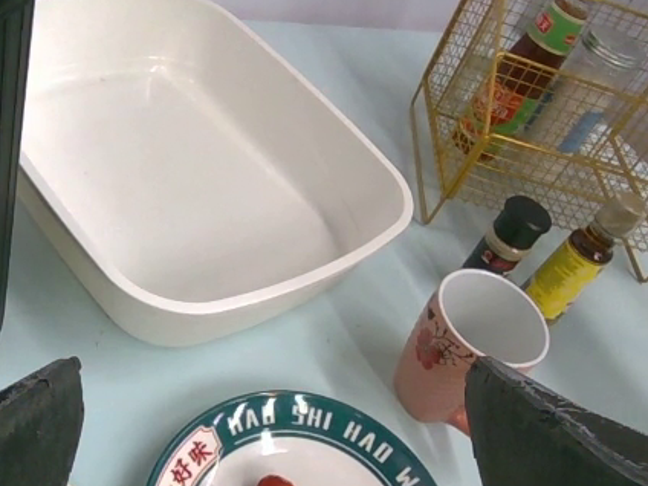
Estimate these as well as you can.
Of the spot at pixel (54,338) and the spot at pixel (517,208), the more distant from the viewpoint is the spot at pixel (517,208).
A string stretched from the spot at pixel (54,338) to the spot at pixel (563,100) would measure 50.4 centimeters.
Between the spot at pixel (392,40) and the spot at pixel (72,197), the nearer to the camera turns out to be the spot at pixel (72,197).
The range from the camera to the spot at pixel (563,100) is 65.0 centimeters.
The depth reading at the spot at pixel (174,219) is 54.7 centimeters.
